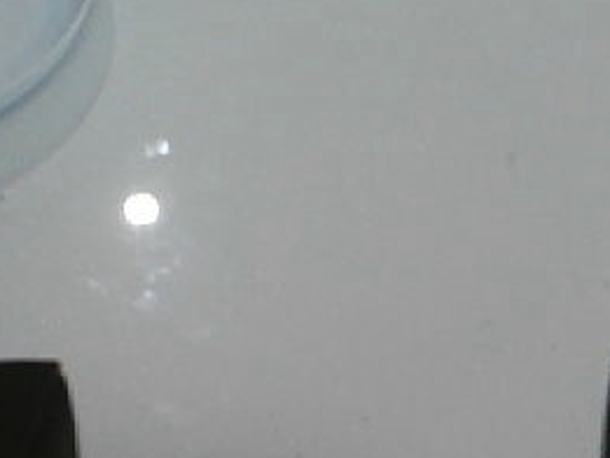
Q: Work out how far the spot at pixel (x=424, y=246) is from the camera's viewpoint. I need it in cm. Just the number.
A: 43.6
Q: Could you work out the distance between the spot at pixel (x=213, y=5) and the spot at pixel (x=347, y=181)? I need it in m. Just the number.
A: 0.110
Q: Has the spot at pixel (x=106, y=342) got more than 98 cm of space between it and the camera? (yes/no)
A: No.
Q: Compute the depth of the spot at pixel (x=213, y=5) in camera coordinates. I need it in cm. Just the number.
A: 50.1
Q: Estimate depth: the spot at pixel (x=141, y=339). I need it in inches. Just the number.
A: 16.3
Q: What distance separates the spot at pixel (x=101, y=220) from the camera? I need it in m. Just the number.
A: 0.441
